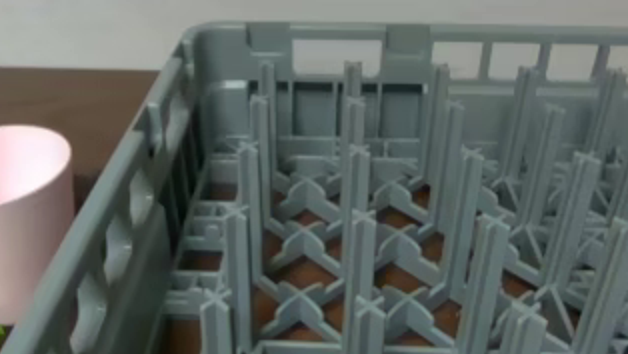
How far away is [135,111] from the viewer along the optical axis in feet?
1.785

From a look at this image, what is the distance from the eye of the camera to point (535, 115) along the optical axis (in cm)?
44.8

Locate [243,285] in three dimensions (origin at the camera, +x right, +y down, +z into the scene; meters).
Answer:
(-0.034, 0.051, 0.305)

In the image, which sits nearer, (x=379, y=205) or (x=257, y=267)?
(x=257, y=267)

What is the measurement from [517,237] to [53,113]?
1.257 ft

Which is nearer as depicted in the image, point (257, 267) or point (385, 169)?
point (257, 267)

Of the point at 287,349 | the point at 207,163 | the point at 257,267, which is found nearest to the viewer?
the point at 287,349

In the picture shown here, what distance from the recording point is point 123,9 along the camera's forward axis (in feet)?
1.928

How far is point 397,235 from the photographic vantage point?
366mm

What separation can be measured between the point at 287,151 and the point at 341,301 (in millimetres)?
132

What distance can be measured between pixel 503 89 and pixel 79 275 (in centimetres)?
31.9

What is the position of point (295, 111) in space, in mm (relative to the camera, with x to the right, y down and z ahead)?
(-14, -45, 442)

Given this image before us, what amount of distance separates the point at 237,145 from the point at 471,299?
0.214 metres

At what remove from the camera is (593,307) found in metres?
0.291

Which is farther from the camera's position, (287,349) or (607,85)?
(607,85)

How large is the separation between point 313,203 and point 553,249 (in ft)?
0.463

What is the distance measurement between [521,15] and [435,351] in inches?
14.71

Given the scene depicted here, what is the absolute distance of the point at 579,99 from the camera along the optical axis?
43.2cm

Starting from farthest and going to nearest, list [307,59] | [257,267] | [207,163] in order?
1. [307,59]
2. [207,163]
3. [257,267]

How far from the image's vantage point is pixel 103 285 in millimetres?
250

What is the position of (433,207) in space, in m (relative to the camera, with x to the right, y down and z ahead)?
(0.072, 0.018, 0.402)

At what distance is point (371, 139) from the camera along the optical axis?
45.1 cm

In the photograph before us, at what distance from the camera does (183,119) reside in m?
0.379
